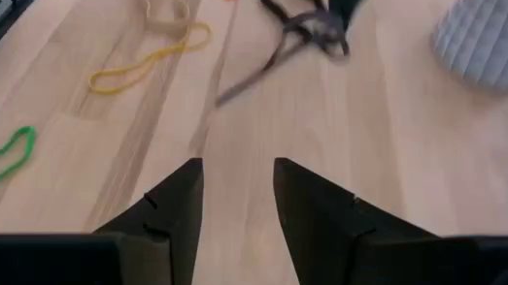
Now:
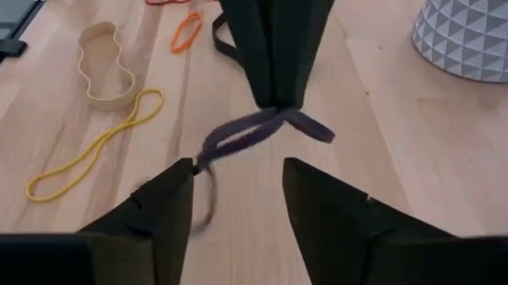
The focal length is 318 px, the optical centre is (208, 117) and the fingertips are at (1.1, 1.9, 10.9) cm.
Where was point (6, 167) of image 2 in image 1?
[69, 58]
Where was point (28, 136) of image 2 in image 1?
[89, 37]
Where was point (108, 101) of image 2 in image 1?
[163, 24]
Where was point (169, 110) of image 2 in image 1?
[214, 46]
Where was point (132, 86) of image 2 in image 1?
[186, 16]
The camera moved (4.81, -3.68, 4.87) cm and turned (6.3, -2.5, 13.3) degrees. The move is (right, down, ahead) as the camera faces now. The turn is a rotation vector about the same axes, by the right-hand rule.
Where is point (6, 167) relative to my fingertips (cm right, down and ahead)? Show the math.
In image 1: (69, 58)
Lens distortion: small
Corrected for the turn = (69, 58) rotated by (-6.3, 2.5, -13.3) degrees = (81, 125)
Shift in x = 81 − 6 = 75 px
Pixels from centre = 81 − 208 = -127 px
Depth = (focal length × move right − pixels from centre × move ahead) / shift = (318 × 4.81 − (-127) × 4.87) / 75 = (1529.58 − (-618.49)) / 75 = 2148.07 / 75 = 28.6 cm
Right of the camera ≈ -18.4 cm
Down from the camera ≈ 4.6 cm
Offset = (right, down, depth) − fingertips = (-18.4, 4.6, 28.6) − (1.1, 1.9, 10.9) = (-19.5, 2.7, 17.7) cm
Would closing now pinch that exact spot? no
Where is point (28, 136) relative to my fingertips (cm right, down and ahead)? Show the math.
In image 1: (89, 37)
Lens distortion: small
Corrected for the turn = (89, 37) rotated by (-6.3, 2.5, -13.3) degrees = (96, 101)
Shift in x = 96 − 28 = 68 px
Pixels from centre = 96 − 208 = -112 px
Depth = (focal length × move right − pixels from centre × move ahead) / shift = (318 × 4.81 − (-112) × 4.87) / 68 = (1529.58 − (-545.44)) / 68 = 2075.02 / 68 = 30.5 cm
Right of the camera ≈ -17.4 cm
Down from the camera ≈ 1.9 cm
Offset = (right, down, depth) − fingertips = (-17.4, 1.9, 30.5) − (1.1, 1.9, 10.9) = (-18.5, 0.0, 19.6) cm
Would closing now pinch that exact spot? no
